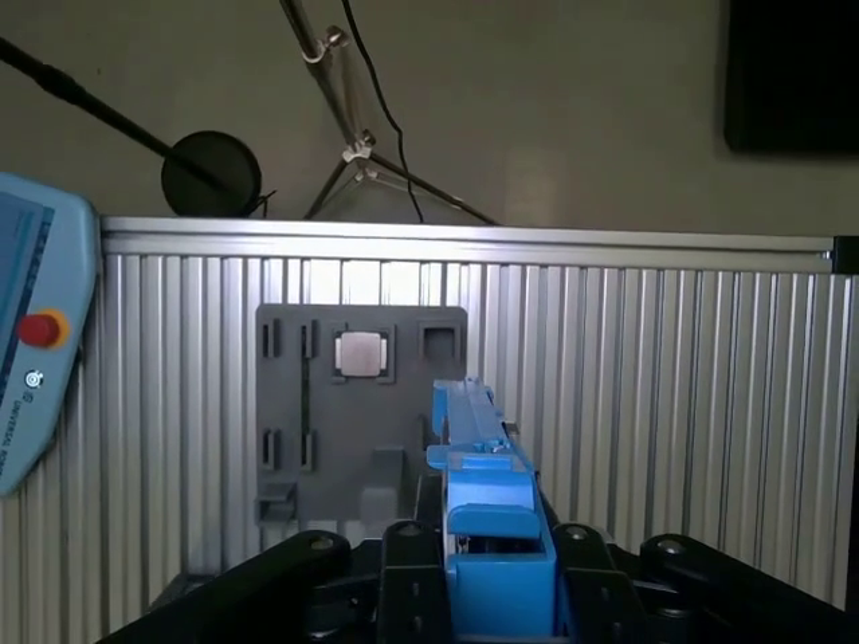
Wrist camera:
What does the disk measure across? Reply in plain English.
The disk: about 51 mm.

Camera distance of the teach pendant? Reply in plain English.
Around 481 mm.

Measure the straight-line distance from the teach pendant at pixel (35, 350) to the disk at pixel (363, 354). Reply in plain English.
About 298 mm apart.

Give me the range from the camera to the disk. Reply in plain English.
Estimated at 511 mm.

